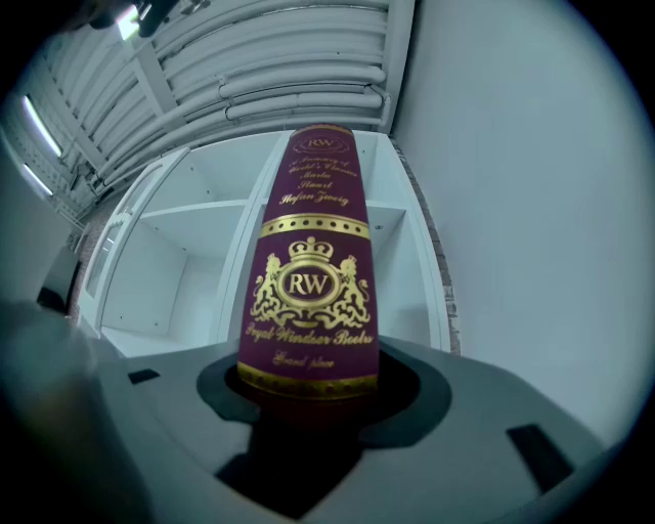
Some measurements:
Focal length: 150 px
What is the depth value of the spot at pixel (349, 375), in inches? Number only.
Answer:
2.1
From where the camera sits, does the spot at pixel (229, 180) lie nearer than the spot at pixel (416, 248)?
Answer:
No.
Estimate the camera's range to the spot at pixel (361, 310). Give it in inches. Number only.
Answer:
2.5
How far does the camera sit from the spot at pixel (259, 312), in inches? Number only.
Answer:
2.2
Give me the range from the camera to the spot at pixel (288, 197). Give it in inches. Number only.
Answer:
2.8
